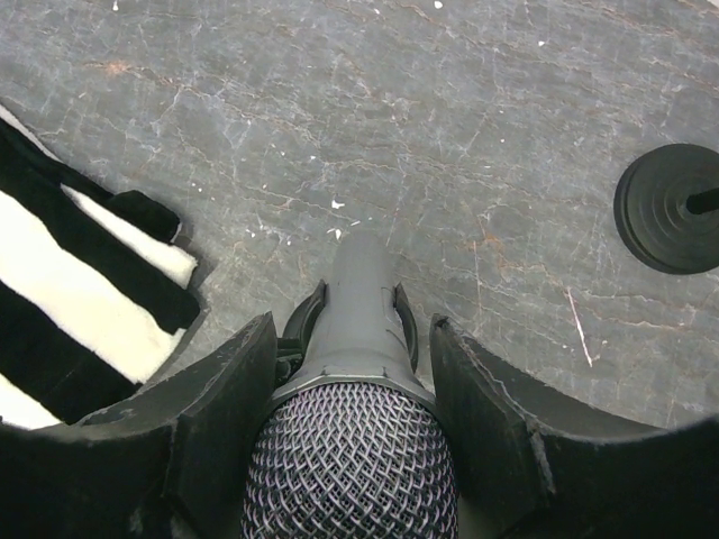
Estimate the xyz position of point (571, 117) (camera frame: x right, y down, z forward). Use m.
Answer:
(0.185, -0.133, 0.422)

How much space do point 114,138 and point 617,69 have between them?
44.5cm

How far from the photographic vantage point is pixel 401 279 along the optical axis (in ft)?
1.347

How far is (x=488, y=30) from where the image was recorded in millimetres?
428

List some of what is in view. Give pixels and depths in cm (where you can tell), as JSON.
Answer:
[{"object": "grey microphone", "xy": [357, 393], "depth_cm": 10.8}, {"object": "silver-grey microphone", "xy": [362, 313]}, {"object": "desk", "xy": [515, 135], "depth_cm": 42.1}]

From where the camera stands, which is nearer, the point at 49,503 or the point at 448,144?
the point at 49,503

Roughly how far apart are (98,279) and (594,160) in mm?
421

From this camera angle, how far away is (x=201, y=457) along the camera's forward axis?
0.072 metres

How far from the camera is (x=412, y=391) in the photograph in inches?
4.43

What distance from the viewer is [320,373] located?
0.117 metres

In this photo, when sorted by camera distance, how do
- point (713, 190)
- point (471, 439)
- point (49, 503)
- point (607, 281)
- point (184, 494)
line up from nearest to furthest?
point (49, 503)
point (184, 494)
point (471, 439)
point (713, 190)
point (607, 281)

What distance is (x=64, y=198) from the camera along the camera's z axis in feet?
1.217

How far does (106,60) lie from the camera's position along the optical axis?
1.392 ft

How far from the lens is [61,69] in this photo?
0.423 metres

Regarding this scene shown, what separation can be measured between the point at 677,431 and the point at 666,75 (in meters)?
0.496

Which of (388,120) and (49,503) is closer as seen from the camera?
(49,503)

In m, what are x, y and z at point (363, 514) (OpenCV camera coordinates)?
(0.001, 0.045, 0.089)

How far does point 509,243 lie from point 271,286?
20.6cm
